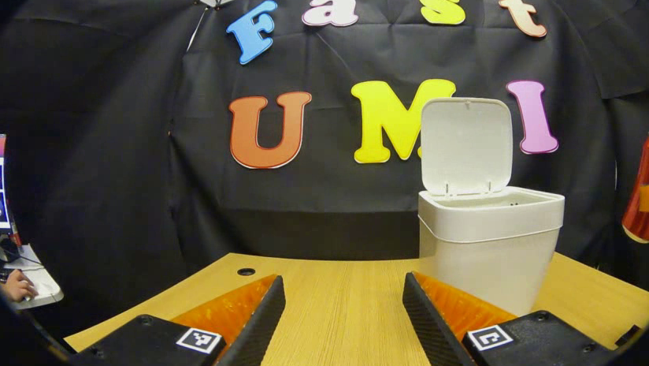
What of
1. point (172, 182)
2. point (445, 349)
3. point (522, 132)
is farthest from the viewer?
point (172, 182)

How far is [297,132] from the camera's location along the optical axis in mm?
749

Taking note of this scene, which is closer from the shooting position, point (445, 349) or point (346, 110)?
point (445, 349)

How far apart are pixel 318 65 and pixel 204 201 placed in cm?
63.8

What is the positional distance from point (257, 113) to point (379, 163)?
0.428m

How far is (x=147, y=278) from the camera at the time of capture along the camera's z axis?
70.3cm

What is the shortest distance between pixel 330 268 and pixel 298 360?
1.199 feet

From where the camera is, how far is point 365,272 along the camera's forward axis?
2.068 feet

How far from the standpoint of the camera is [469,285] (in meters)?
0.272

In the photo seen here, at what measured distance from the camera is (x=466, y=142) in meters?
0.406

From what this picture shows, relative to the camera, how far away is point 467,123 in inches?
15.57

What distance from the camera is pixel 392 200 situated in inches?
27.91

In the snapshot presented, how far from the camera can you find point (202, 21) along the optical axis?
2.654 ft

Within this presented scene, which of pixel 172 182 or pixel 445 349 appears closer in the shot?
pixel 445 349

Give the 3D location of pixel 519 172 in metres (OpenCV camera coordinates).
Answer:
(0.641, -0.034, 0.652)

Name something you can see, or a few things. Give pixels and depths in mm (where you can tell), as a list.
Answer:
- wooden desk (334, 349): 337 mm
- white bin (487, 239)
- keyboard (5, 274)

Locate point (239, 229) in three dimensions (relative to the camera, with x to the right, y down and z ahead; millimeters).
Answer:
(-277, 171, 768)

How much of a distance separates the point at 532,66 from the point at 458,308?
1002 mm
